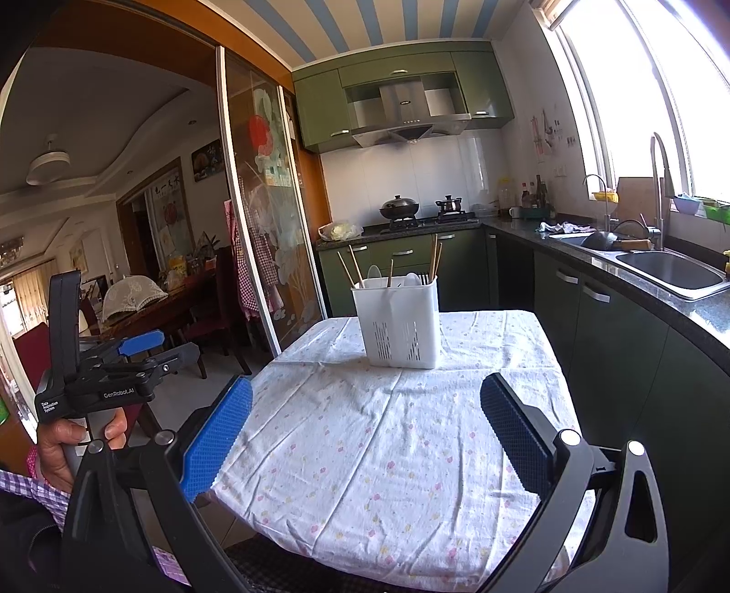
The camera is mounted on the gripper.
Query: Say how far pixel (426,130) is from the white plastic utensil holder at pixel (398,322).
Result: 2.07 metres
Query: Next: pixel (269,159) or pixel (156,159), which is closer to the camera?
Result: Pixel (269,159)
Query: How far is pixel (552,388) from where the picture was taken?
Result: 0.34 metres
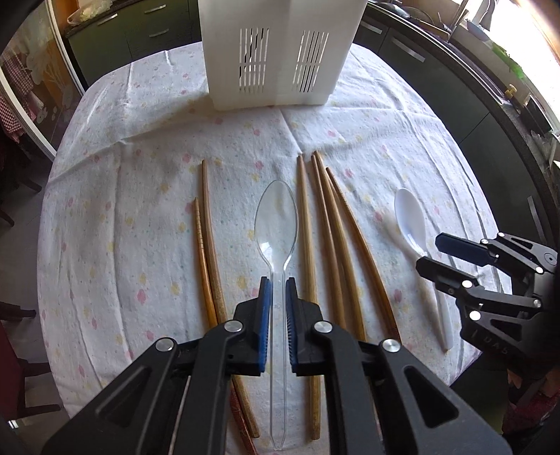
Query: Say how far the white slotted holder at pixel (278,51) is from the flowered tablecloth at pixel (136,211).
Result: 0.19 metres
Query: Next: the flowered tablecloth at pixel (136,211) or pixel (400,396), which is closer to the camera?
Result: Pixel (400,396)
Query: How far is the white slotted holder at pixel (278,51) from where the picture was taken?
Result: 0.15 metres
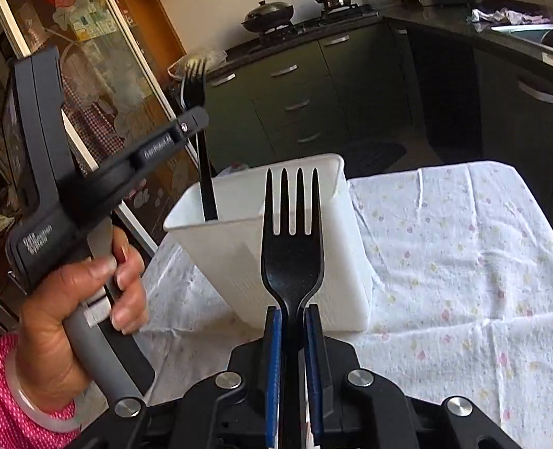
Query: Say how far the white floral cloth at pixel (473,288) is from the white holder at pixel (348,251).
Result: 0.16 metres
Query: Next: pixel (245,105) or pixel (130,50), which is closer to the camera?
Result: Pixel (130,50)
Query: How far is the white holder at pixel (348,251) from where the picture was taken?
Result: 0.22 metres
